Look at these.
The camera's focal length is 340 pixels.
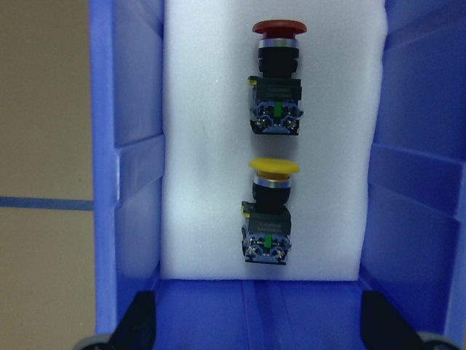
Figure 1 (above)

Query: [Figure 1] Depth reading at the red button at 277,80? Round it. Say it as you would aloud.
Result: Twenty-three centimetres
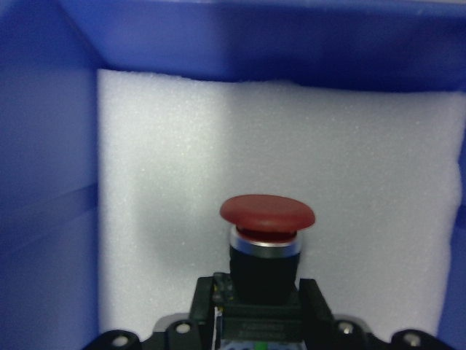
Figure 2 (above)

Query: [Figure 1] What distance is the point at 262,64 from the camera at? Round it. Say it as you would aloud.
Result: Twenty-four centimetres
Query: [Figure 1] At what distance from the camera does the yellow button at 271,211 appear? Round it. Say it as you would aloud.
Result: Twenty-five centimetres
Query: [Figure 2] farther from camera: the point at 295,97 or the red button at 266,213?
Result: The point at 295,97
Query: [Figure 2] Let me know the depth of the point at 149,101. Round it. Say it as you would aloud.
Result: Fifteen centimetres
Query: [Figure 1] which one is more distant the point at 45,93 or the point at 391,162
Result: The point at 45,93
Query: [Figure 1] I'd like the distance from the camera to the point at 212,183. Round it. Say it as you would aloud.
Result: Twenty-eight centimetres
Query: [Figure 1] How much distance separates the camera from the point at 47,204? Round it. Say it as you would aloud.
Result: Thirty-one centimetres
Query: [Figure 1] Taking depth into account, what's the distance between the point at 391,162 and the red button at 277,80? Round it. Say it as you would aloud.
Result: Ten centimetres
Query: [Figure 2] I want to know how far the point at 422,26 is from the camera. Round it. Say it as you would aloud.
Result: Twelve centimetres
